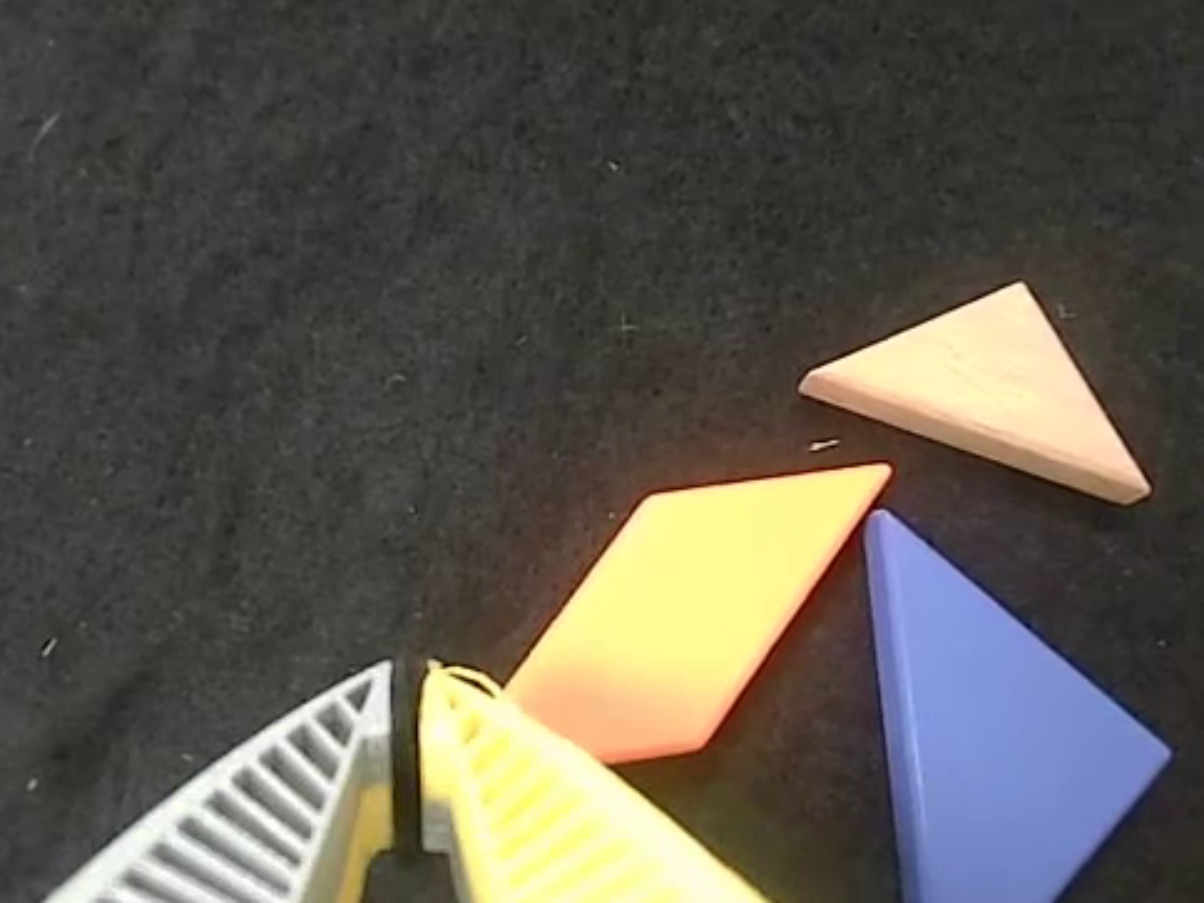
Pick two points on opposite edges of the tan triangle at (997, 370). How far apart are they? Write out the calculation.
Actual size: about 2.5 cm
Endpoints: (970, 451), (1026, 289)
Apparent size = sqrt((1026 - 970)^2 + (451 - 289)^2) = 171 px
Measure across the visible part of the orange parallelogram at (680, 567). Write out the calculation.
Actual size: about 2.5 cm
Endpoints: (622, 525), (778, 640)
Apparent size = sqrt((778 - 622)^2 + (640 - 525)^2) = 194 px
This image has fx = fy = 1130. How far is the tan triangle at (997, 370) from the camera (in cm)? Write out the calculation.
Distance = focal length * actual size / apparent size = 1130 * 2.5 / 171 = 16.5 cm
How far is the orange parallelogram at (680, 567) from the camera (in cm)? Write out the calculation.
Distance = focal length * actual size / apparent size = 1130 * 2.5 / 194 = 14.6 cm
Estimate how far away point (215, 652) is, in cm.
16.1
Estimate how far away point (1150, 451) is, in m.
0.162
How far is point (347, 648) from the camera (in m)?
0.160
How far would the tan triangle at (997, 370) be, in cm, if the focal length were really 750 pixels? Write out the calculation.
Distance = focal length * actual size / apparent size = 750 * 2.5 / 171 = 11.0 cm
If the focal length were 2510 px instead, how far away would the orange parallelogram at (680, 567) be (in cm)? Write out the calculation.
Distance = focal length * actual size / apparent size = 2510 * 2.5 / 194 = 32.3 cm
